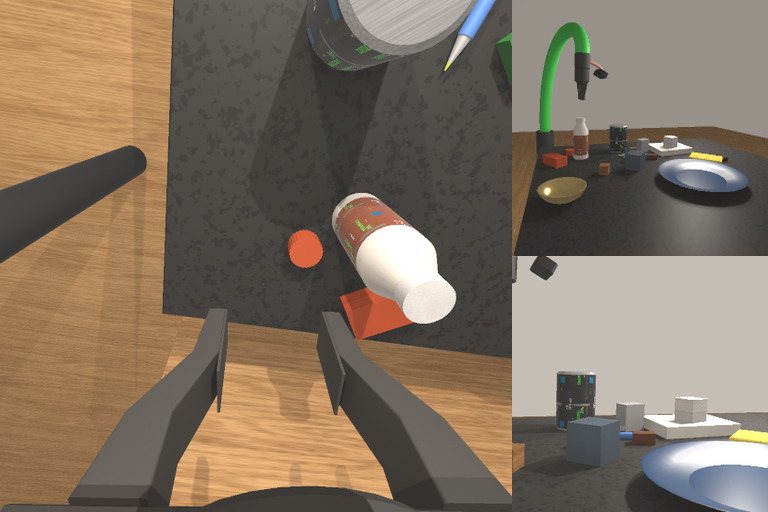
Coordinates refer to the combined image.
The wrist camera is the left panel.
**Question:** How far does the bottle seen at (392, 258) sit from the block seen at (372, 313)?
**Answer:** 14.2cm.

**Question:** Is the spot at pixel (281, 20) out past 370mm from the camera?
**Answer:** Nope.

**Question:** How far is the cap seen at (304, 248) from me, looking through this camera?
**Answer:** 31.1cm.

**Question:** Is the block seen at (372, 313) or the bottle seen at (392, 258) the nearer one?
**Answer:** The bottle.

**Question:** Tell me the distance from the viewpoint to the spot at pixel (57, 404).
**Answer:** 144.9cm.

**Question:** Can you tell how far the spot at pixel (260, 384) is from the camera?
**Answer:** 50.5cm.

